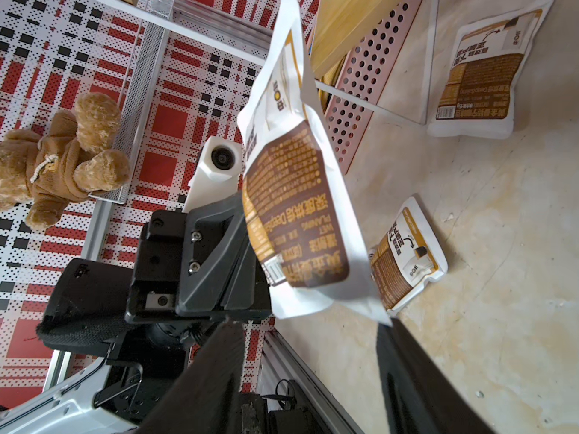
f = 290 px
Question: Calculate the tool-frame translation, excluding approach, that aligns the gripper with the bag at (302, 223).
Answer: 0.002 m to the left / 0.026 m up.

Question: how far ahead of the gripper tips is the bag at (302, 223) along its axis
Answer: 0.027 m.

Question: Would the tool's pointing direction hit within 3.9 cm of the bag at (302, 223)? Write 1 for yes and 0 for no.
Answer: 1

